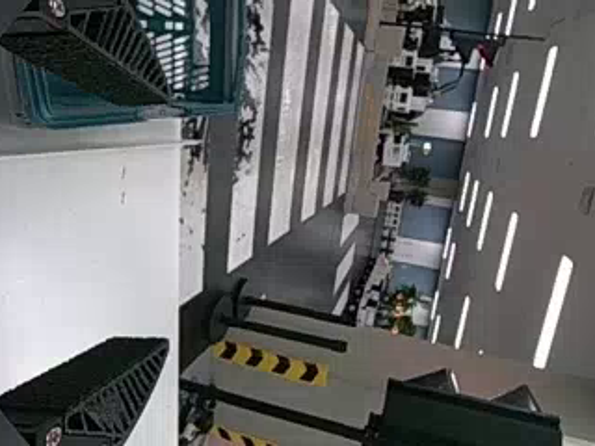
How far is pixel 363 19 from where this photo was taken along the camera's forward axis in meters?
5.573

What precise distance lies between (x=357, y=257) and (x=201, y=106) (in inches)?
365.82

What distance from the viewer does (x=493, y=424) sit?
1.606m

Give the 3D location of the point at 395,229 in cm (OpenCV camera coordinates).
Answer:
(310.0, 20.2, 1260.6)

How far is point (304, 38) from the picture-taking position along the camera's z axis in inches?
133.60

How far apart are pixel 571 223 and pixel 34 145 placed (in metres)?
4.494

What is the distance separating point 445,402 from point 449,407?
0.025 metres

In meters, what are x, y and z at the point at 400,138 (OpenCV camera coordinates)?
(2.346, -1.922, 8.998)

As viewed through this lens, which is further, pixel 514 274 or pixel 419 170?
pixel 419 170

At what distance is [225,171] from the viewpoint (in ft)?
8.214

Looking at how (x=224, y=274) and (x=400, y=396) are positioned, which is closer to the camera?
(x=400, y=396)

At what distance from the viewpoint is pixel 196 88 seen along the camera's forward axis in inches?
20.84

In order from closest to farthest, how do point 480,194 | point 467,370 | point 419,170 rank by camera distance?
point 467,370, point 480,194, point 419,170

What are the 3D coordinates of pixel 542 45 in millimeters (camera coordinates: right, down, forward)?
(3851, -2805, 6059)

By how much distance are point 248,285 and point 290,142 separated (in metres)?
1.300

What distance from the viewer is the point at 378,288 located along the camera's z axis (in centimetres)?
1052.9

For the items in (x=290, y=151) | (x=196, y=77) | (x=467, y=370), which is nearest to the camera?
(x=196, y=77)

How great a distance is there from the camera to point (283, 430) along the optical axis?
267.4 centimetres

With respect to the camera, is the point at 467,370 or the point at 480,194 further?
the point at 480,194

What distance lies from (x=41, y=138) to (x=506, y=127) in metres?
8.538

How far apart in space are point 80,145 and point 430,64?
9853mm

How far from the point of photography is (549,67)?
5.336m

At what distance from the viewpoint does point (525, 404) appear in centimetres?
170.0
